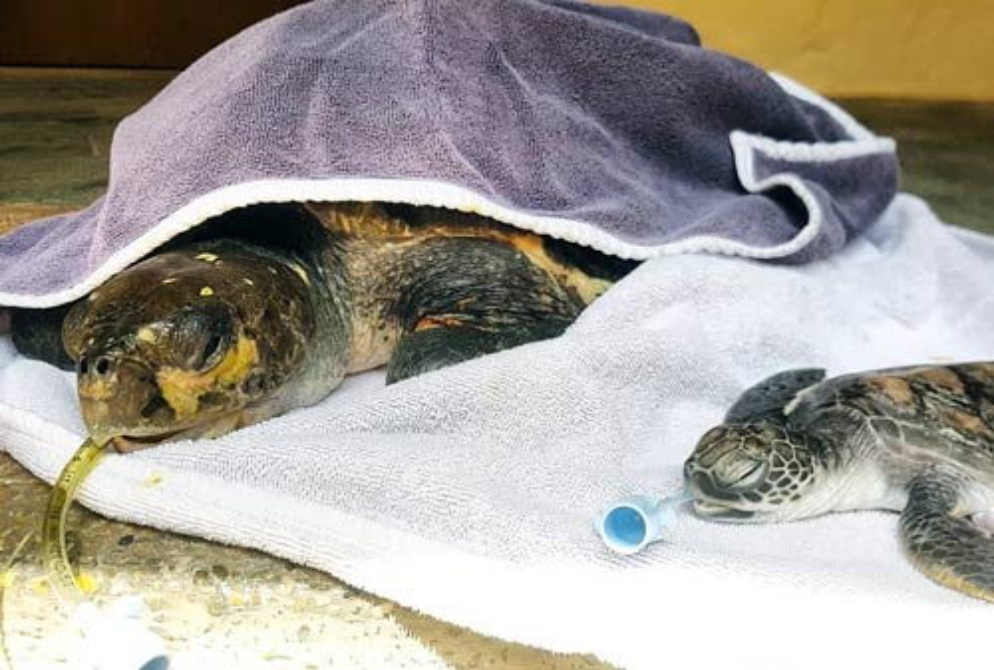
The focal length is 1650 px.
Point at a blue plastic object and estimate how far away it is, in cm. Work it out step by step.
Location: (639, 521)
Opposite edges: (601, 537), (688, 500)
Apparent span = √((688 - 601)² + (537 - 500)²) = 95 px
Actual span ≈ 4.2 cm
Depth = focal length · actual span / apparent span = 1650 · 4.2 / 95 = 72.9 cm
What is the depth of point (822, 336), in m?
0.990
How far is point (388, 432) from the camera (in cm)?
79.6
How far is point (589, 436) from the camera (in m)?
0.805
